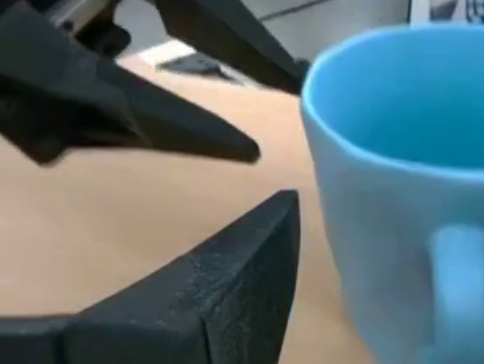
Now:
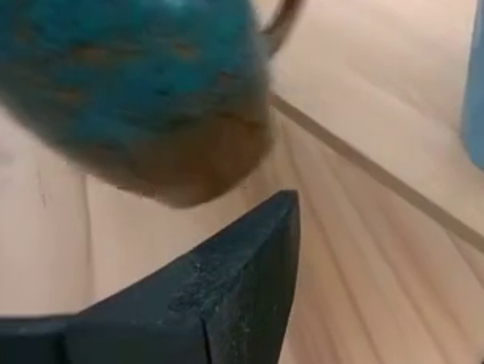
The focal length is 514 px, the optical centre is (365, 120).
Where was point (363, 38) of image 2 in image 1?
[191, 209]
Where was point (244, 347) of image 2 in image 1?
on the gripper
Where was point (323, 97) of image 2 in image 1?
hidden
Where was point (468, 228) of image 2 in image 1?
out of view
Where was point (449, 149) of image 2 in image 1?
[343, 357]
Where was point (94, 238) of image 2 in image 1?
out of view
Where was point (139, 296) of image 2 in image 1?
on the gripper
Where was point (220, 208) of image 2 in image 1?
out of view
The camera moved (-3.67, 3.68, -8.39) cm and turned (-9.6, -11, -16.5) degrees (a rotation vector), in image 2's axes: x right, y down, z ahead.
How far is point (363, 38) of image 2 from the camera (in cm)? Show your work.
Same point in image 1: (191, 209)
Lens distortion: small
Corrected for the turn = (191, 209) rotated by (9.6, 11, 16.5) degrees = (290, 84)
Parallax in x = 290 − 363 = -73 px
Pixels from centre = 290 − 365 = -75 px
Depth = (focal length × move right − pixels from centre × move ahead) ÷ parallax = (514 × (-3.67) − (-75) × (-8.39)) ÷ (-73) = (-1886.38 − 629.25) ÷ (-73) = -2515.63 ÷ (-73) = 34.5 cm
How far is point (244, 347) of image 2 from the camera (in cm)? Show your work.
Same point in image 1: it moves with the camera, so can't triangulate
Depth ≈ 7.1 cm
